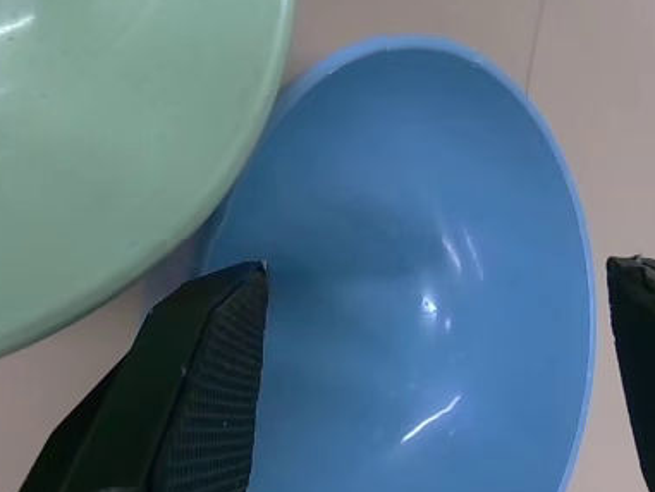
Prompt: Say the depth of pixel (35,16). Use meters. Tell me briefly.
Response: The camera is 0.133 m from pixel (35,16).

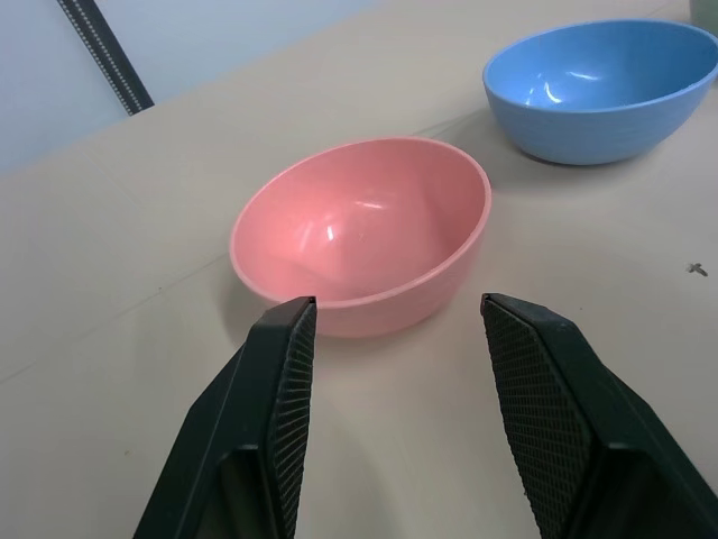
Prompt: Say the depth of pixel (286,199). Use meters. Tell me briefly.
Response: The camera is 0.269 m from pixel (286,199).

